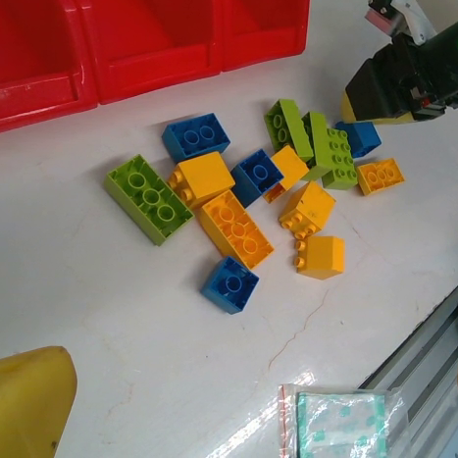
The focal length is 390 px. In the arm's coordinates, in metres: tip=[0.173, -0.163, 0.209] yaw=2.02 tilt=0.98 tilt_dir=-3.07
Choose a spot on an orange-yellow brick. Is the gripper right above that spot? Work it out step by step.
Orange-yellow brick: pixel (225, 220)
Going straight down, the gripper lands at: (120, 388)
Offset right in the image: about 0.059 m
Offset up in the image: about 0.126 m
Image right, in the arm's axes = (cos(yaw), sin(yaw)) = (cos(2.02), sin(2.02)) = (-0.434, 0.901)
Image up, in the arm's axes = (-sin(yaw), cos(yaw)) = (-0.901, -0.434)
Move = offset right * image right + offset up * image up = 0.059 * (-0.434, 0.901) + 0.126 * (-0.901, -0.434) = (-0.139, -0.002) m
Goal = tip + move = (0.173, -0.163) + (-0.139, -0.002) = (0.034, -0.165) m
Length of the move = sqrt((-0.139)^2 + (-0.002)^2) = 0.139 m
Lined up (within 0.02 m)? 0.139 >= 0.02, so no
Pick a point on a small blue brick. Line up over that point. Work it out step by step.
Small blue brick: pixel (229, 286)
Going straight down, the gripper lands at: (120, 388)
Offset right in the image: about 0.070 m
Offset up in the image: about 0.074 m
Image right, in the arm's axes = (cos(yaw), sin(yaw)) = (cos(2.02), sin(2.02)) = (-0.434, 0.901)
Image up, in the arm's axes = (-sin(yaw), cos(yaw)) = (-0.901, -0.434)
Move = offset right * image right + offset up * image up = 0.070 * (-0.434, 0.901) + 0.074 * (-0.901, -0.434) = (-0.097, 0.031) m
Goal = tip + move = (0.173, -0.163) + (-0.097, 0.031) = (0.076, -0.132) m
Length of the move = sqrt((-0.097)^2 + 0.031^2) = 0.102 m
Lined up before the move (within 0.02 m)? 0.102 >= 0.02, so no
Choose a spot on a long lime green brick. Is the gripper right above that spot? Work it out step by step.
Long lime green brick: pixel (144, 195)
Going straight down, the gripper lands at: (120, 388)
Offset right in the image: about -0.005 m (measured parallel to the ground, though from here the point appears right of the landing spot)
Offset up in the image: about 0.135 m
Image right, in the arm's axes = (cos(yaw), sin(yaw)) = (cos(2.02), sin(2.02)) = (-0.434, 0.901)
Image up, in the arm's axes = (-sin(yaw), cos(yaw)) = (-0.901, -0.434)
Move = offset right * image right + offset up * image up = -0.005 * (-0.434, 0.901) + 0.135 * (-0.901, -0.434) = (-0.119, -0.063) m
Goal = tip + move = (0.173, -0.163) + (-0.119, -0.063) = (0.054, -0.226) m
Length of the move = sqrt((-0.119)^2 + (-0.063)^2) = 0.135 m
Lined up (within 0.02 m)? 0.135 >= 0.02, so no
